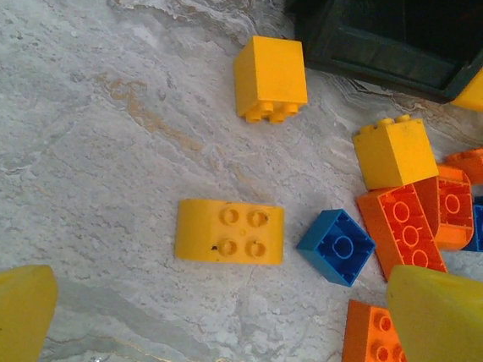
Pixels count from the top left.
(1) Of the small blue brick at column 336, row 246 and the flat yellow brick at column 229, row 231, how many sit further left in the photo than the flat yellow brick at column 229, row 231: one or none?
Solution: none
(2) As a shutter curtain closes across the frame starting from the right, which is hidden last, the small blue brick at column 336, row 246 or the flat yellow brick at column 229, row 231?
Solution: the flat yellow brick
